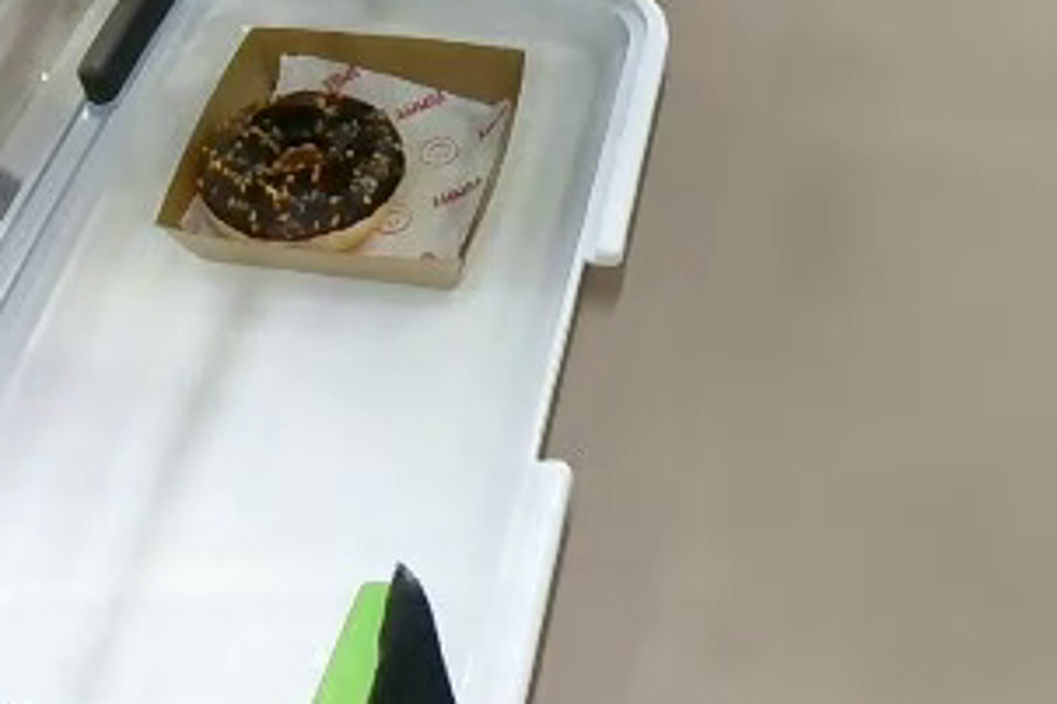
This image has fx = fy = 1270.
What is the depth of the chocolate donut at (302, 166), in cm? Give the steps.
True size ≈ 9.0 cm
Edges: (205, 157), (401, 176)
Apparent size = √((401 - 205)² + (176 - 157)²) = 197 px
Depth = focal length × true size / apparent size = 1270 × 9.0 / 197 = 58.0 cm
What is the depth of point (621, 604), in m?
0.45
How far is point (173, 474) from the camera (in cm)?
47.8
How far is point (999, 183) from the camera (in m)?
0.59
